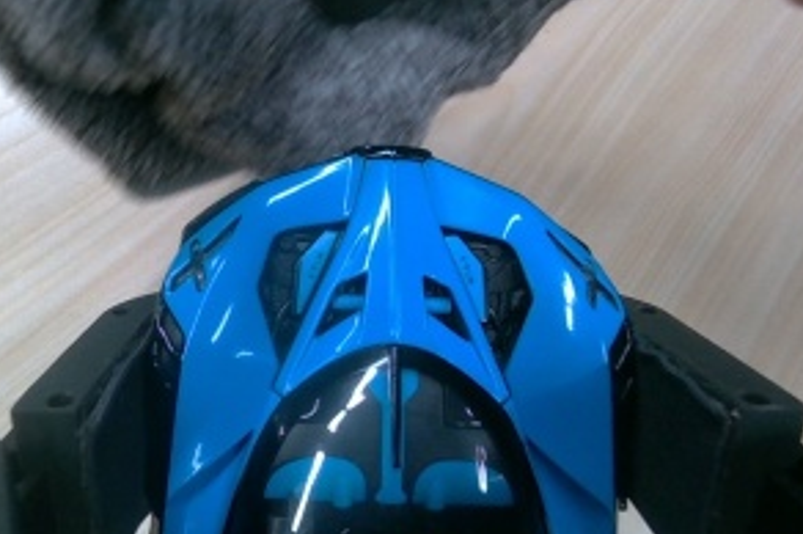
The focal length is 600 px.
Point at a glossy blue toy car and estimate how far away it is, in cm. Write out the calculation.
Position in the image: (394, 337)
Edges: (162, 382), (622, 388)
Size in the image = √((622 - 162)² + (388 - 382)²) = 460 px
True size ≈ 5.6 cm
Distance from the camera = focal length × true size / size in the image = 600 × 5.6 / 460 = 7.3 cm
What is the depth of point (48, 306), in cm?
19.1
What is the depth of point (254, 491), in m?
0.068
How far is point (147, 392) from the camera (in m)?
0.079
